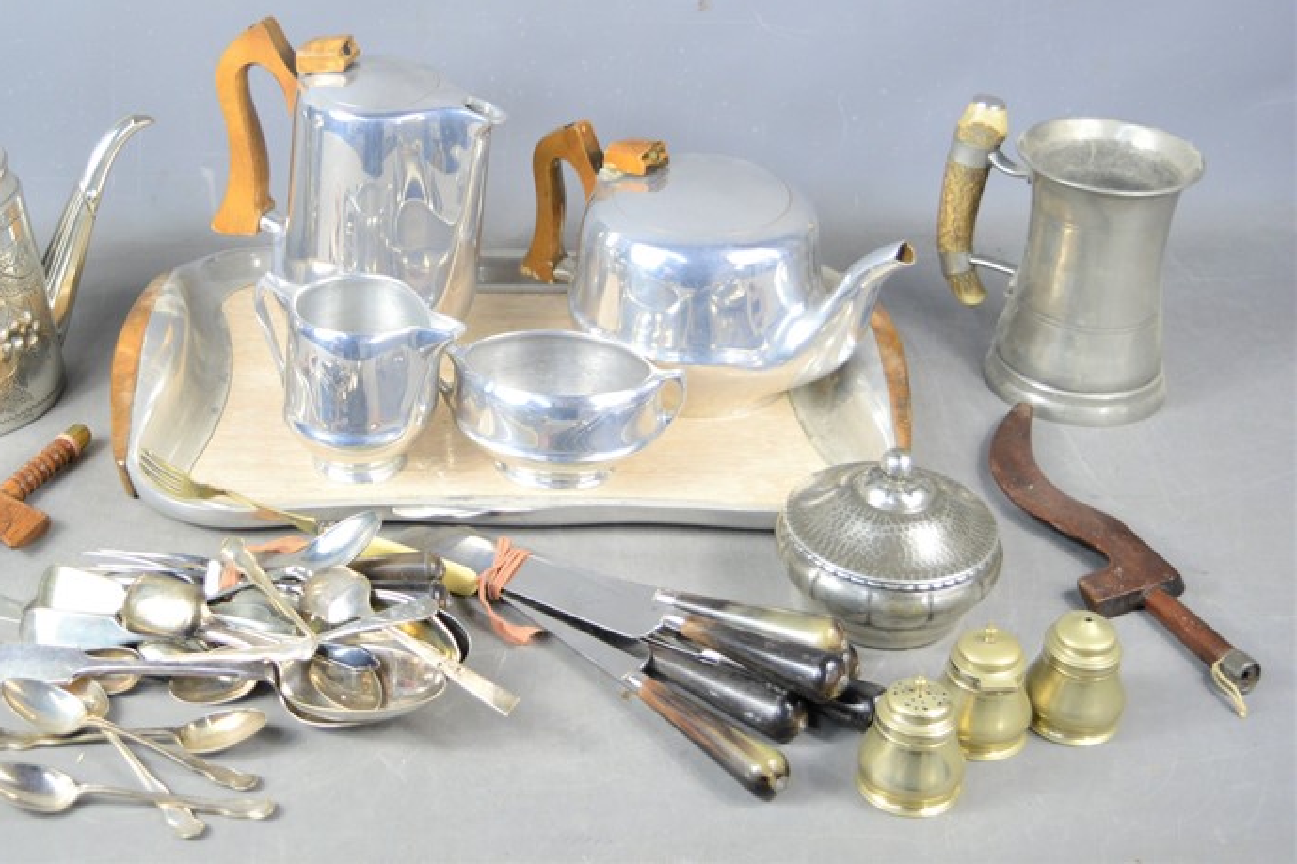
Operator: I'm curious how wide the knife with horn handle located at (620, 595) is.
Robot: Approximately 0.1 feet
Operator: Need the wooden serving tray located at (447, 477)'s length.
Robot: Approximately 1.5 feet
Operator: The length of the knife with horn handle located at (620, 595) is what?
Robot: Approximately 0.8 feet
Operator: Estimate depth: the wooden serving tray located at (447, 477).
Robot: Approximately 5.0 feet
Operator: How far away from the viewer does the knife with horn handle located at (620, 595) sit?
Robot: Approximately 4.6 feet
